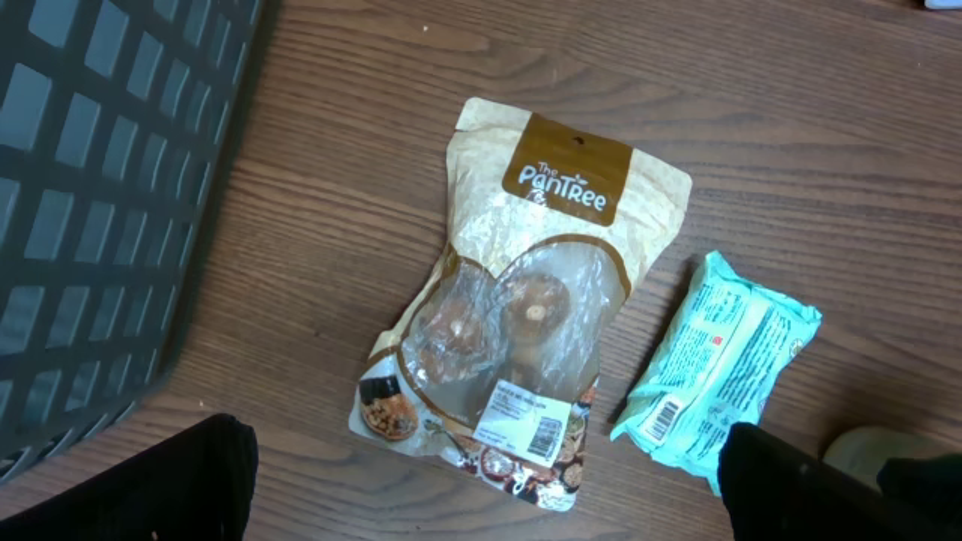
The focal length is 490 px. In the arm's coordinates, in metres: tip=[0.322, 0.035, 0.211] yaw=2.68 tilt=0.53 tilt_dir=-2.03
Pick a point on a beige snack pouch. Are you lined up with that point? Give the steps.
Beige snack pouch: pixel (475, 392)
Spot straight below the gripper: (482, 354)
Gap right in the image ≈ -0.004 m
Gap up in the image ≈ -0.022 m
Image right, in the arm's axes = (cos(yaw), sin(yaw)) = (cos(2.68), sin(2.68)) = (-0.895, 0.445)
Image up, in the arm's axes = (-sin(yaw), cos(yaw)) = (-0.445, -0.895)
Move = gap right × image right + gap up × image up = -0.004 × (-0.895, 0.445) + (-0.022) × (-0.445, -0.895) = (0.013, 0.018) m
New position = tip + move = (0.322, 0.035) + (0.013, 0.018) = (0.335, 0.053) m
Length of the move = √(0.013² + 0.018²) = 0.022 m
Lined up (within 0.02 m)? 0.022 ≥ 0.02, so no
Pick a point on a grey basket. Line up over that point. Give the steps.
Grey basket: pixel (125, 77)
Spot straight below the gripper: (482, 354)
Gap right in the image ≈ -0.142 m
Gap up in the image ≈ 0.116 m
Image right, in the arm's axes = (cos(yaw), sin(yaw)) = (cos(2.68), sin(2.68)) = (-0.895, 0.445)
Image up, in the arm's axes = (-sin(yaw), cos(yaw)) = (-0.445, -0.895)
Move = gap right × image right + gap up × image up = -0.142 × (-0.895, 0.445) + 0.116 × (-0.445, -0.895) = (0.075, -0.167) m
New position = tip + move = (0.322, 0.035) + (0.075, -0.167) = (0.397, -0.132) m
Length of the move = √(0.075² + (-0.167)²) = 0.183 m
Already lined up (within 0.02 m)? 0.183 ≥ 0.02, so no
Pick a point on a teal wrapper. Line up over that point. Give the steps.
Teal wrapper: pixel (743, 328)
Spot straight below the gripper: (482, 354)
Gap right in the image ≈ 0.152 m
Gap up in the image ≈ 0.016 m
Image right, in the arm's axes = (cos(yaw), sin(yaw)) = (cos(2.68), sin(2.68)) = (-0.895, 0.445)
Image up, in the arm's axes = (-sin(yaw), cos(yaw)) = (-0.445, -0.895)
Move = gap right × image right + gap up × image up = 0.152 × (-0.895, 0.445) + 0.016 × (-0.445, -0.895) = (-0.143, 0.053) m
New position = tip + move = (0.322, 0.035) + (-0.143, 0.053) = (0.179, 0.088) m
Length of the move = √((-0.143)² + 0.053²) = 0.153 m
Already lined up (within 0.02 m)? 0.153 ≥ 0.02, so no
